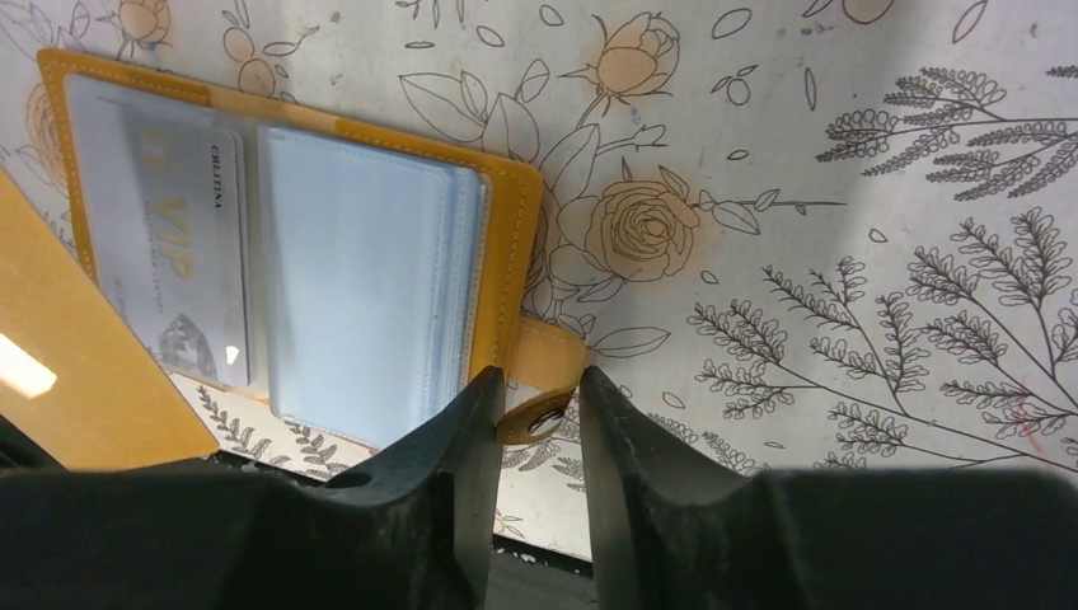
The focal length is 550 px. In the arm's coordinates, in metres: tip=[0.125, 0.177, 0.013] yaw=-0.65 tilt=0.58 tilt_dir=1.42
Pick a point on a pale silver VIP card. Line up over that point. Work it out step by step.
Pale silver VIP card: at (159, 159)
Spot straight below the gripper: (547, 368)
Offset right in the picture ≈ -0.117 m
Offset up in the picture ≈ 0.056 m
Picture right, in the arm's axes = (cos(yaw), sin(yaw)) = (cos(-0.65), sin(-0.65)) = (0.796, -0.605)
Picture up, in the arm's axes = (-sin(yaw), cos(yaw)) = (0.605, 0.796)
Move = offset right · picture right + offset up · picture up = -0.117 · (0.796, -0.605) + 0.056 · (0.605, 0.796) = (-0.059, 0.115) m
Target = tip + move = (0.125, 0.177) + (-0.059, 0.115) = (0.066, 0.292) m
Length of the move = √((-0.059)² + 0.115²) = 0.129 m
Lined up before the move (within 0.02 m)? 0.129 ≥ 0.02, so no
